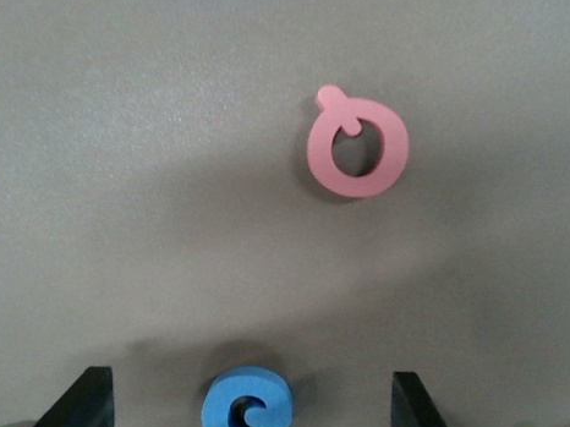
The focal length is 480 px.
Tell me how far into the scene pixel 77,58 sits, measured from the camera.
About 159 millimeters
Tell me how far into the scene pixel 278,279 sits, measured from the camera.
About 168 millimeters
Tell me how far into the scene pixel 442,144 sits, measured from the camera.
About 163 millimeters
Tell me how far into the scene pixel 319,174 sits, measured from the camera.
About 157 millimeters
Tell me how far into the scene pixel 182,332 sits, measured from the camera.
About 170 millimeters
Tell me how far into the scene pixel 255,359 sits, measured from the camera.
About 172 millimeters
